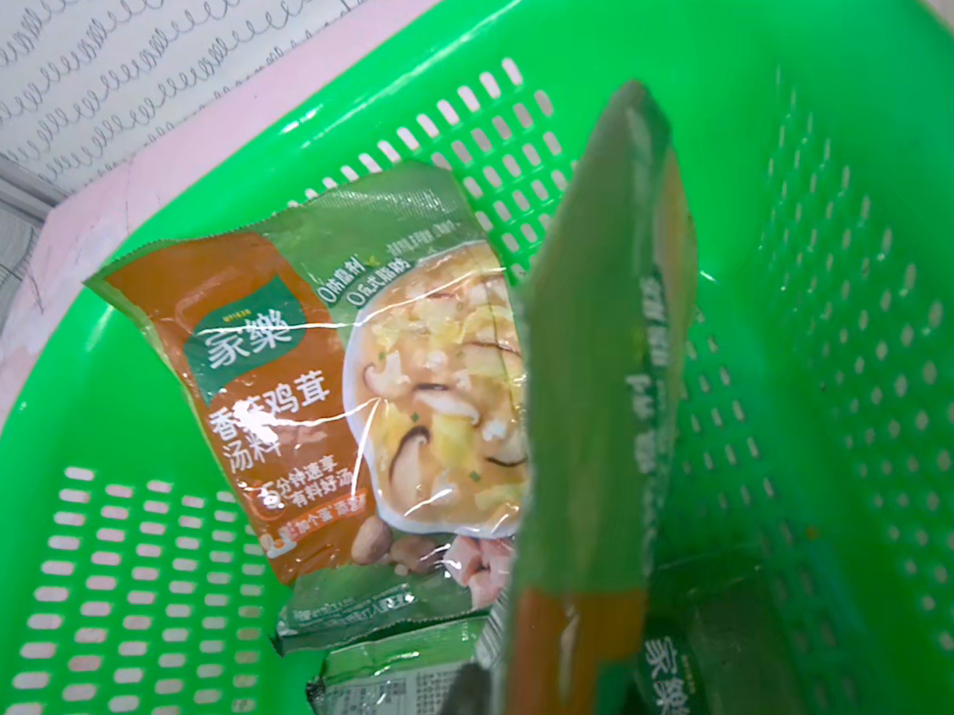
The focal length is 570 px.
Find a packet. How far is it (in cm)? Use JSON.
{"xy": [331, 323], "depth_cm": 19.1}
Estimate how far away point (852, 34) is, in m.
0.092
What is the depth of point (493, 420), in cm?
17.9
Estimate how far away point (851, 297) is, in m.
0.115
